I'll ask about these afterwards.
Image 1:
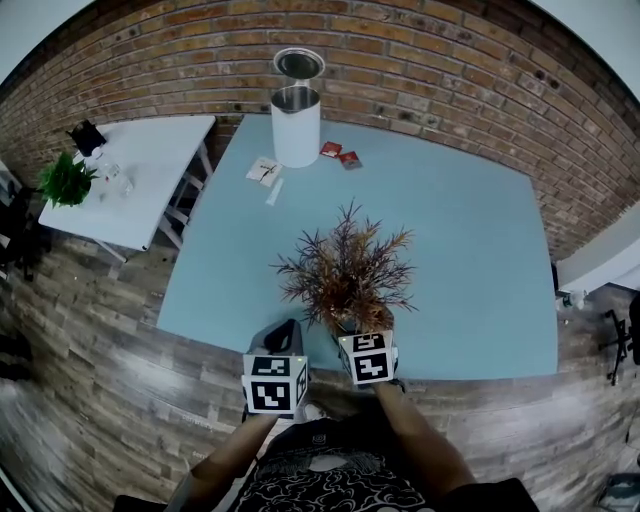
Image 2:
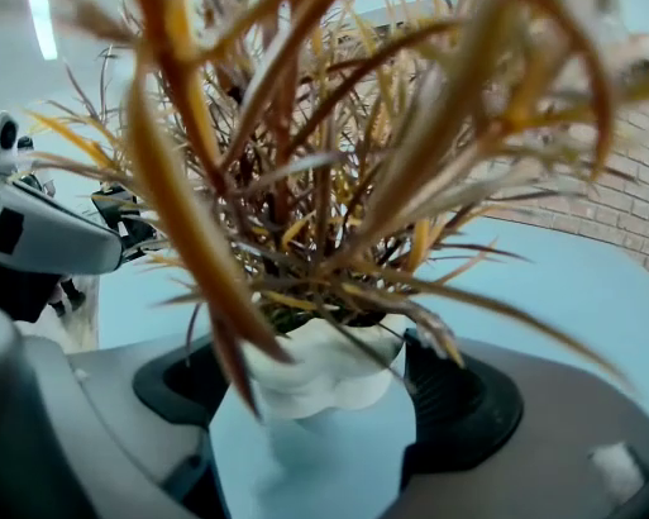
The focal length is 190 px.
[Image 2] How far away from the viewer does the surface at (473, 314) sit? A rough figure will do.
19cm

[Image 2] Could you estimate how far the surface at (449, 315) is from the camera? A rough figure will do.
19cm

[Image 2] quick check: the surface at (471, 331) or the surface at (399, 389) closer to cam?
the surface at (399, 389)

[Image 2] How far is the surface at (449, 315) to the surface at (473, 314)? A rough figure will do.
3cm

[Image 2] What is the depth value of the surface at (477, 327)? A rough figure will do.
17cm

